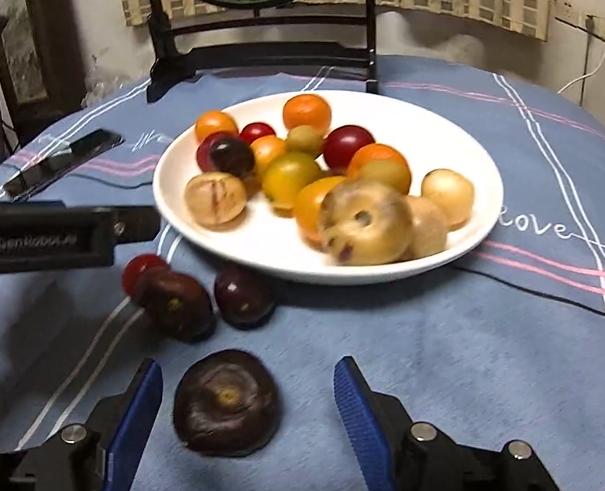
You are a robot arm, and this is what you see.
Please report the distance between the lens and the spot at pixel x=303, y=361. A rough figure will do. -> About 16 centimeters.
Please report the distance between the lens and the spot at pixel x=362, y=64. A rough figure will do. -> About 47 centimeters.
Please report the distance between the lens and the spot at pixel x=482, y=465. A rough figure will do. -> About 7 centimeters.
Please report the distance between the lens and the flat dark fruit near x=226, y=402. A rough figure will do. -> About 12 centimeters.
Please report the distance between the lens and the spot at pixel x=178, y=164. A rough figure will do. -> About 26 centimeters.
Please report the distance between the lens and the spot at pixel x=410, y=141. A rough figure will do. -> About 30 centimeters.
